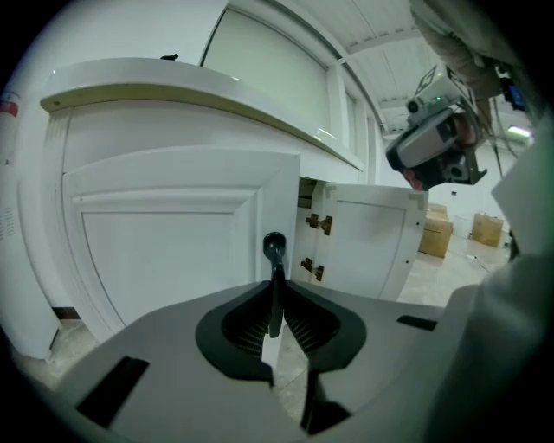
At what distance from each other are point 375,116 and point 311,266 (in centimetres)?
428.2

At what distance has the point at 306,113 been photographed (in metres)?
1.127

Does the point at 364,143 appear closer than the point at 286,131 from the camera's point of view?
No

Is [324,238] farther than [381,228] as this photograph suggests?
Yes

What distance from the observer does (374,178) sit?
267.6cm

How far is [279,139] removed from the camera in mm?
238

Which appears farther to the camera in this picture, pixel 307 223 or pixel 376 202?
pixel 307 223

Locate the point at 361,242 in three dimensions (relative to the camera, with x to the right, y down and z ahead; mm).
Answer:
(238, 63, 331)

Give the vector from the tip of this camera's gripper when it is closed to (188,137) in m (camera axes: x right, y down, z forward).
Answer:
(-0.131, -0.169, 0.032)

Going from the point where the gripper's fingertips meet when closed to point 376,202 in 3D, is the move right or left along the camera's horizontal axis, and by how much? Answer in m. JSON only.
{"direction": "right", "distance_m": 0.251}

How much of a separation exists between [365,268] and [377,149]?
3817 millimetres

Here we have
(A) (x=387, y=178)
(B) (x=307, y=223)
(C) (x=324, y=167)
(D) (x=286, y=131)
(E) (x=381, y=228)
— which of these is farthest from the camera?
(A) (x=387, y=178)

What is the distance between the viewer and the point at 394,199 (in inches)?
10.13

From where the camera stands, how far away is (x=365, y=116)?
1882mm

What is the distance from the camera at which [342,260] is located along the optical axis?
14.85 inches

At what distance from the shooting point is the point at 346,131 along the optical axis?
4.727 feet

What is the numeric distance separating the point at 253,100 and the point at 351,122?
2.700 meters

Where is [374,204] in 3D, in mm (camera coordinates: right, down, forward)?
(256, -42, 298)

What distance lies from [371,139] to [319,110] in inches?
91.85

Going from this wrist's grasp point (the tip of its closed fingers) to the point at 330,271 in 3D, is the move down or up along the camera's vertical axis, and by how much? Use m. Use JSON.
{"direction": "down", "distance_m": 0.120}

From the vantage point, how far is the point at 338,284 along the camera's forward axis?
0.386 meters

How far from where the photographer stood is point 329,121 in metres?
1.415

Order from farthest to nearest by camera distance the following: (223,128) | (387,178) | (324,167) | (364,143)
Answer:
(387,178)
(364,143)
(324,167)
(223,128)

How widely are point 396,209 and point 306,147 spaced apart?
27.2 centimetres

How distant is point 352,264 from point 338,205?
18.5cm

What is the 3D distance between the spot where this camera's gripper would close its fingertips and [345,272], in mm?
349

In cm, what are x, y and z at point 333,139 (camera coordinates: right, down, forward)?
(17.2, -24.9, 34.5)
